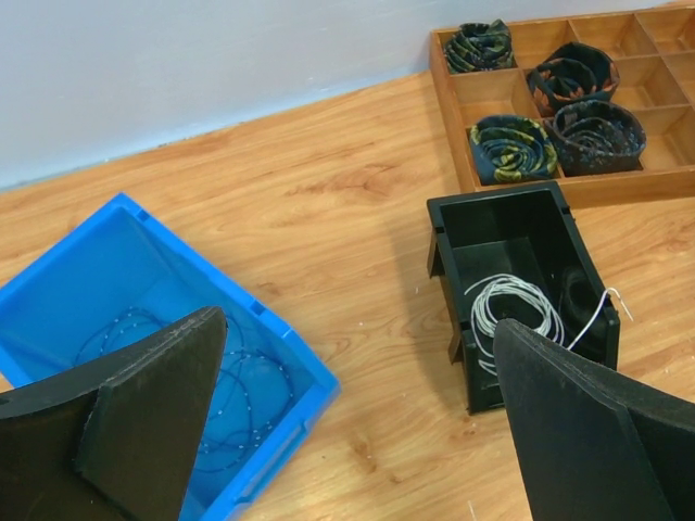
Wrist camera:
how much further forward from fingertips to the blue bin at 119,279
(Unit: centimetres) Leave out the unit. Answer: 17.9
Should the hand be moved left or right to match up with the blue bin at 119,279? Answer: left
